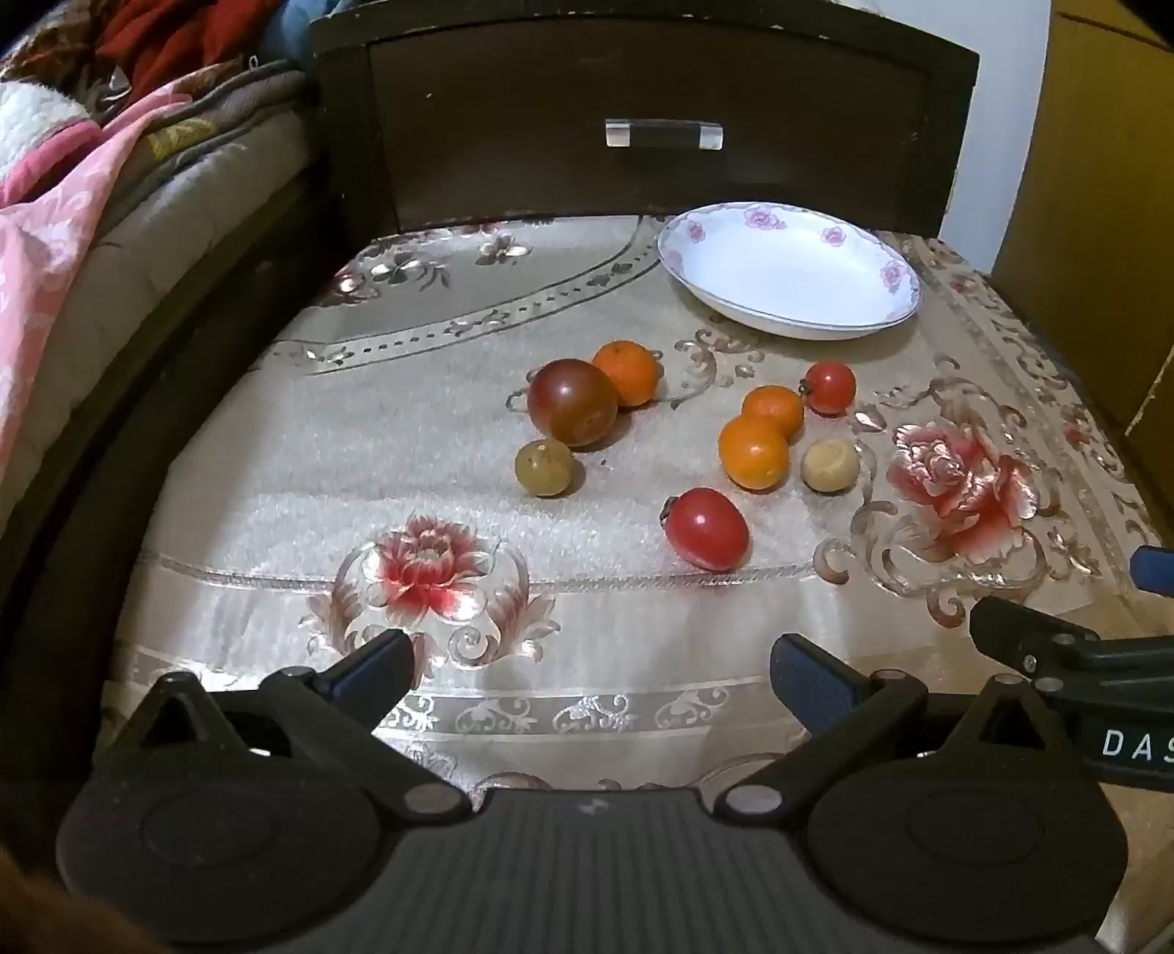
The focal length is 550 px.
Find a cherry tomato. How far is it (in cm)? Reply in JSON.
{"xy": [703, 525], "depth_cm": 20.6}
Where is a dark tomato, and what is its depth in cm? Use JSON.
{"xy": [572, 402], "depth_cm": 23.5}
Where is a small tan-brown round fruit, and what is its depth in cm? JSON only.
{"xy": [829, 468], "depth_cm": 22.6}
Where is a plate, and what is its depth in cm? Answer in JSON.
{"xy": [780, 269], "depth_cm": 35.1}
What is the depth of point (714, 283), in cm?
33.6
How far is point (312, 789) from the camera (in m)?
0.06
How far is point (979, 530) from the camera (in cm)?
21.8
